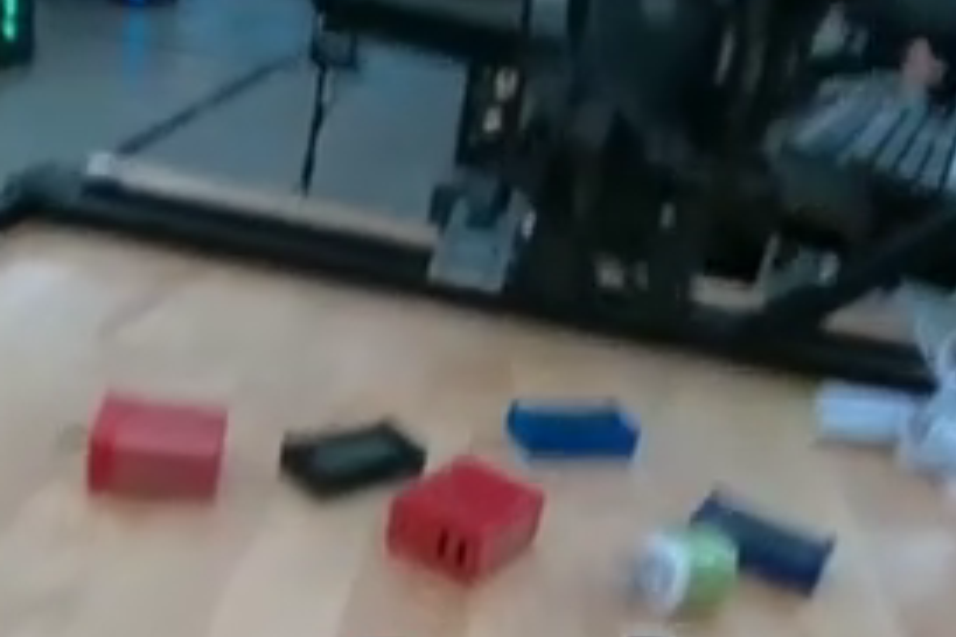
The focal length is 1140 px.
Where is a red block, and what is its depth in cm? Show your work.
Pixel: (470, 509)
Endpoints: (407, 491), (523, 549)
Size in pixels = √((523 − 407)² + (549 − 491)²) = 130 px
Actual size ≈ 5.6 cm
Depth = focal length × actual size / size in pixels = 1140 × 5.6 / 130 = 49.1 cm
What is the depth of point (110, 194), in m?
0.81
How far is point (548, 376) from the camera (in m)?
0.69
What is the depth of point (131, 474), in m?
0.49
